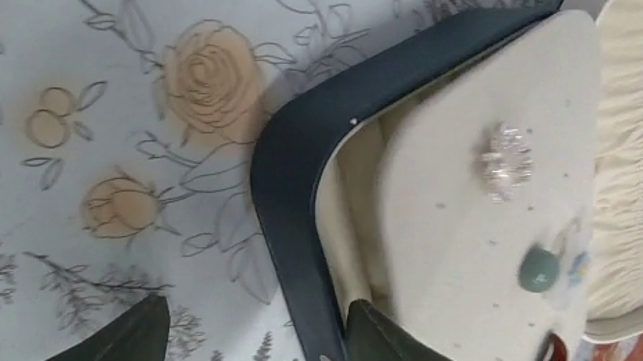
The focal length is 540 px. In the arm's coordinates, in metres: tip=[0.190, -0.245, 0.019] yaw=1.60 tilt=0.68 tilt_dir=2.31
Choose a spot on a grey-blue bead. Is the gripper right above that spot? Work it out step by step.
Grey-blue bead: pixel (539, 272)
Going straight down, the gripper lands at: (223, 288)
Offset right in the picture ≈ 0.093 m
Offset up in the picture ≈ -0.002 m
Picture right, in the arm's axes = (cos(yaw), sin(yaw)) = (cos(1.60), sin(1.60)) = (-0.029, 1.000)
Picture up, in the arm's axes = (-sin(yaw), cos(yaw)) = (-1.000, -0.029)
Move = offset right × picture right + offset up × picture up = 0.093 × (-0.029, 1.000) + (-0.002) × (-1.000, -0.029) = (-0.001, 0.093) m
Target = tip + move = (0.190, -0.245) + (-0.001, 0.093) = (0.189, -0.152) m
Distance to move = √((-0.001)² + 0.093²) = 0.093 m
Lined up (within 0.02 m)? 0.093 ≥ 0.02, so no
